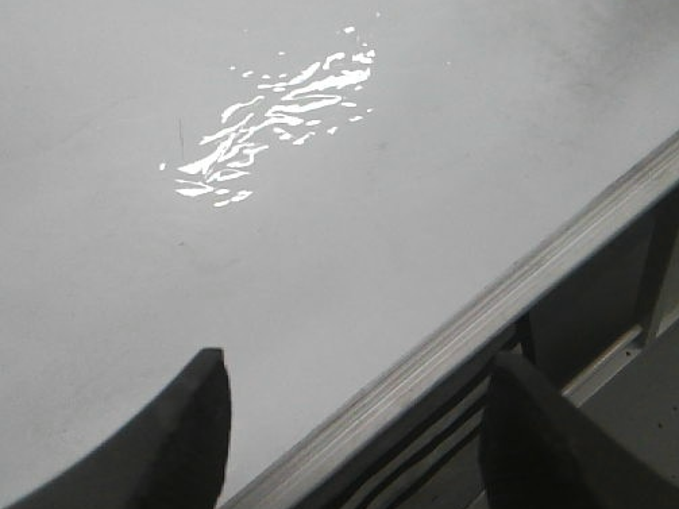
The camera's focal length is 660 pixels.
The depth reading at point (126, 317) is 9.7 inches.
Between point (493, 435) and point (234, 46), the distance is 7.1 inches.
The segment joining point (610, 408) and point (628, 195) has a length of 33.6 inches.
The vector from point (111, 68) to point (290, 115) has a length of 2.6 inches.
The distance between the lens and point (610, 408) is 41.7 inches.
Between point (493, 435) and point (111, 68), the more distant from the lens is point (111, 68).
